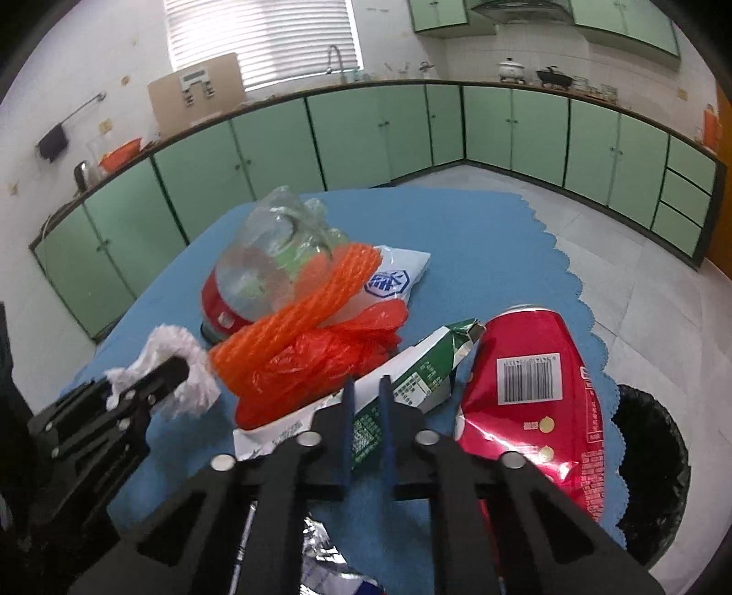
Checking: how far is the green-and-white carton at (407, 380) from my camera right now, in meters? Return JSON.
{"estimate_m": 0.124}
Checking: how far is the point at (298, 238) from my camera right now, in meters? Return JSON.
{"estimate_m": 0.149}
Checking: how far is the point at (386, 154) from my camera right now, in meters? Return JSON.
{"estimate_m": 1.690}
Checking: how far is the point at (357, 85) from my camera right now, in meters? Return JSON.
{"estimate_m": 1.293}
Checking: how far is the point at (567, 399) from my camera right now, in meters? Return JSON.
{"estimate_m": 0.113}
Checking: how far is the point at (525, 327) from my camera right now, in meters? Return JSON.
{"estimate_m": 0.137}
